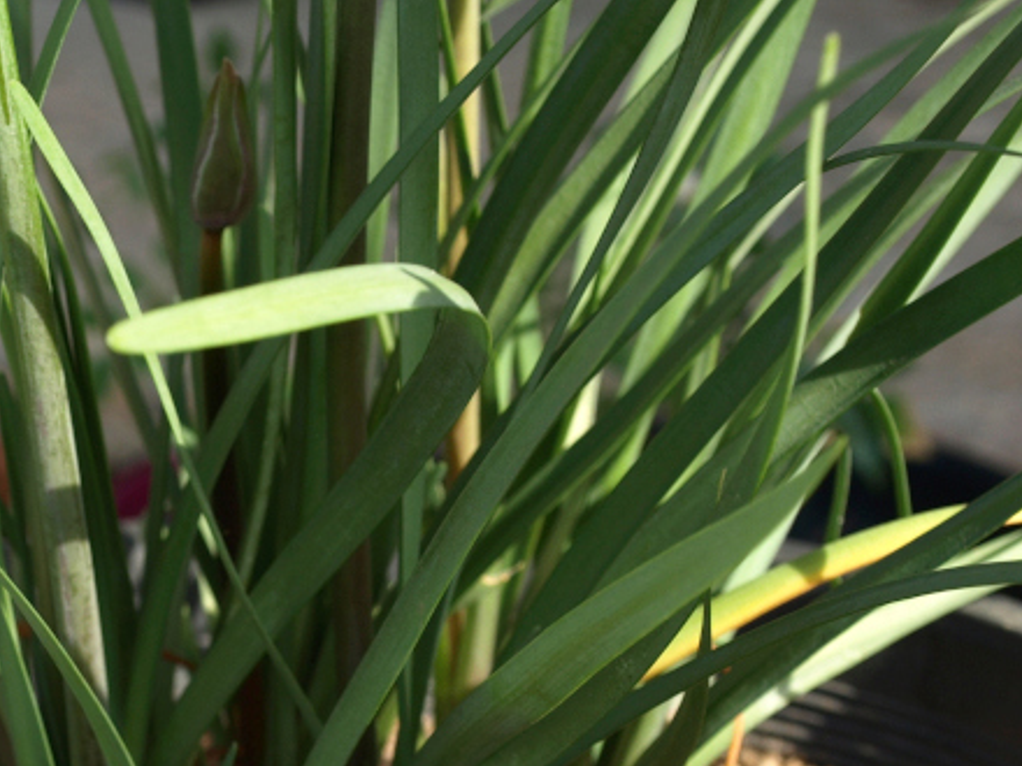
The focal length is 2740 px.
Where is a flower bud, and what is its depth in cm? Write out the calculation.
Position in the image: (226, 154)
Edge pixels: (221, 230), (231, 59)
Span in pixels = √((231 − 221)² + (230 − 59)²) = 171 px
Real span ≈ 2.4 cm
Distance = focal length × real span / span in pixels = 2740 × 2.4 / 171 = 38.5 cm
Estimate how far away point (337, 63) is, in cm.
38.6
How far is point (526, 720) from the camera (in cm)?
38.2
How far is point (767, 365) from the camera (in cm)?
38.9
